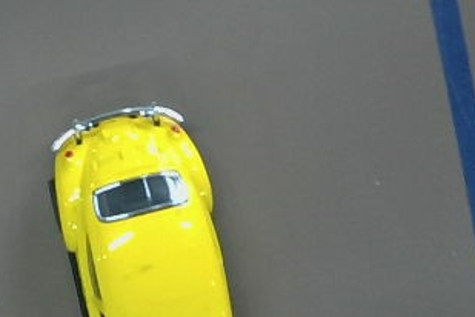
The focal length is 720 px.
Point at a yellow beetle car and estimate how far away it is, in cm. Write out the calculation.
Position in the image: (129, 186)
Opposite edges: (80, 301), (223, 269)
Size in pixels = sqrt((223 - 80)^2 + (301 - 269)^2) = 147 px
Physical size: about 4.3 cm
Distance = focal length * physical size / size in pixels = 720 * 4.3 / 147 = 21.1 cm
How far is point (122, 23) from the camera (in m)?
0.23
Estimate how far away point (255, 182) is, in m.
0.24
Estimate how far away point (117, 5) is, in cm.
22.9
